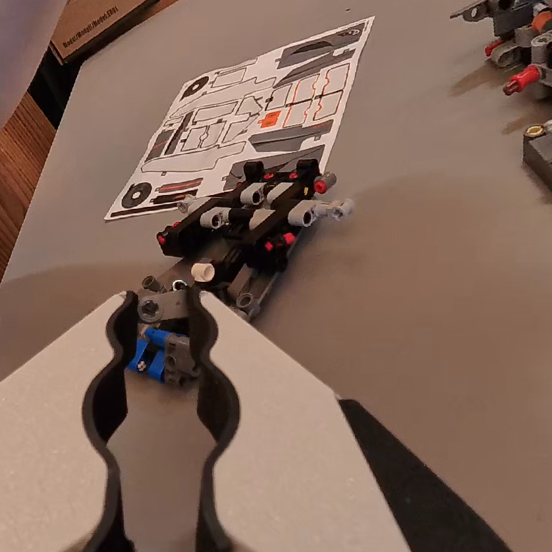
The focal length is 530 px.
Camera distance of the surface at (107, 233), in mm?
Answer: 343 mm
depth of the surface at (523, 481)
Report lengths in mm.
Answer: 161 mm
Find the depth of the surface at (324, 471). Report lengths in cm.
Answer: 8.0 cm
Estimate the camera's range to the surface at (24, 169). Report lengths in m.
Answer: 0.651 m
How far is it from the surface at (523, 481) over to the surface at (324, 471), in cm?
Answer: 10.5 cm
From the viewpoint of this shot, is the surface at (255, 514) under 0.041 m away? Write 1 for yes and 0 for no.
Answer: 0
